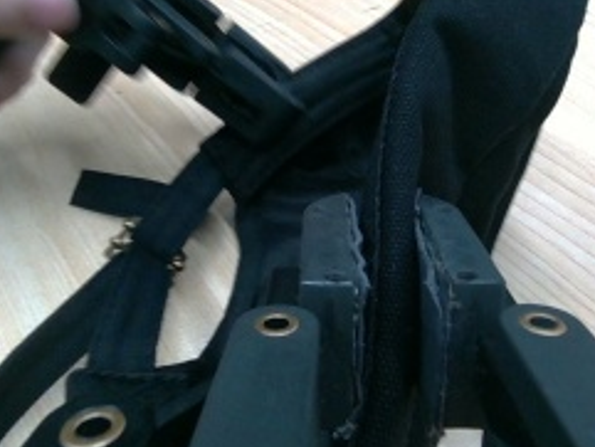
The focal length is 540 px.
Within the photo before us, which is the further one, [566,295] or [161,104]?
[161,104]

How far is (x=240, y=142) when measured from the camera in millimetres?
209

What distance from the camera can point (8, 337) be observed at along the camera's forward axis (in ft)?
0.63

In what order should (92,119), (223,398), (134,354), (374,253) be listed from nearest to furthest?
1. (223,398)
2. (374,253)
3. (134,354)
4. (92,119)

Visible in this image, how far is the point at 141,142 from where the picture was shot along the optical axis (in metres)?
0.27

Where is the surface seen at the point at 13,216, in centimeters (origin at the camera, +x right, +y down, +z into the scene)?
(-11.9, -0.3, 23.3)

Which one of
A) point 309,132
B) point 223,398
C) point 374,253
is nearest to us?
point 223,398

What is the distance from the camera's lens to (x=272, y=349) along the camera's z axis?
6.6 cm

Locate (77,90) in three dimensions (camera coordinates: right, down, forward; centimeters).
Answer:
(-8.0, -4.9, 20.0)

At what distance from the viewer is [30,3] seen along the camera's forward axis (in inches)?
6.11

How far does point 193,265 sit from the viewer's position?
0.21 meters

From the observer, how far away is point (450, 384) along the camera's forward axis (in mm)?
79

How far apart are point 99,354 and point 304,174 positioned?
100 millimetres

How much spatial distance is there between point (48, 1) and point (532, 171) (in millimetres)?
207

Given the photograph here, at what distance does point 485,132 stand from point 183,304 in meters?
0.12

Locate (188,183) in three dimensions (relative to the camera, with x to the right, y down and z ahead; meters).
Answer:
(-0.042, -0.016, 0.214)

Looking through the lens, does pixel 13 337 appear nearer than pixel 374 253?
No

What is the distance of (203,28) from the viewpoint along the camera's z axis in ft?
0.71

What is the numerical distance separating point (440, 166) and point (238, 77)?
89 millimetres

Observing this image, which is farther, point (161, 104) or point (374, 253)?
point (161, 104)

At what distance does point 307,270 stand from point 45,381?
5.22 inches

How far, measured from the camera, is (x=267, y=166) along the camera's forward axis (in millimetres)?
211

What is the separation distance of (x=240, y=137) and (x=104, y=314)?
0.263 ft
